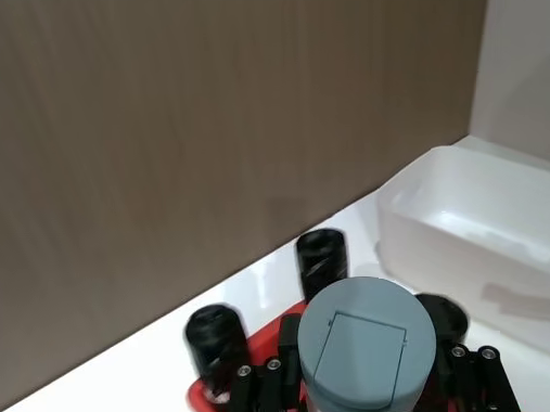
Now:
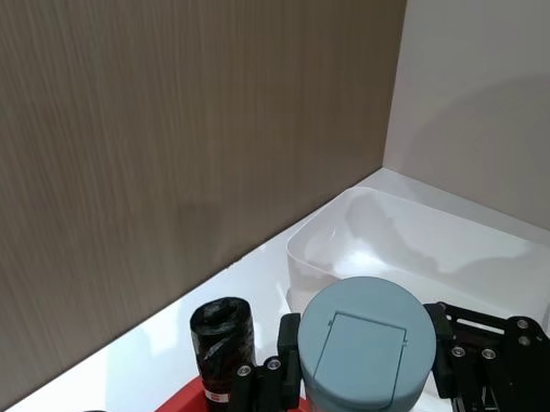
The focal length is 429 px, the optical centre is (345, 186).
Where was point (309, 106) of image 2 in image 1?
[395, 71]
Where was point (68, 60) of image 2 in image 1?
[193, 30]
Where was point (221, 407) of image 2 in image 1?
hidden
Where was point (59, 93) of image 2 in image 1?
[186, 59]
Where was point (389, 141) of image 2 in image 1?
[475, 107]
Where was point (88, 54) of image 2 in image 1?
[207, 24]
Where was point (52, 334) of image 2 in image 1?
[182, 265]
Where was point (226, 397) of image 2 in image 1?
hidden
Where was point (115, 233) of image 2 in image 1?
[228, 183]
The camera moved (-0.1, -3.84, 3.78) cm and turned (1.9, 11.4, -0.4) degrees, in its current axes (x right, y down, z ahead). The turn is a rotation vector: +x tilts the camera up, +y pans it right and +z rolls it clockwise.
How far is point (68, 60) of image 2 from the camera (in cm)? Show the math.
Match in image 1: (193, 30)
Lens distortion: small
Corrected for the turn = (193, 30) rotated by (-1.9, -11.4, 0.4) degrees = (92, 30)
Parallax in y = 30 - 60 = -30 px
Pixels from centre = 30 - 186 = -156 px
Depth = (focal length * move down - pixels from centre * move ahead) / parallax = (429 * (-3.84) - (-156) * 3.78) / (-30) = (-1647.36 - (-589.68)) / (-30) = -1057.68 / (-30) = 35.3 cm
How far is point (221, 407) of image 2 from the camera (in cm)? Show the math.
Match in image 1: hidden, so can't triangulate
Depth by eye ≈ 35.3 cm
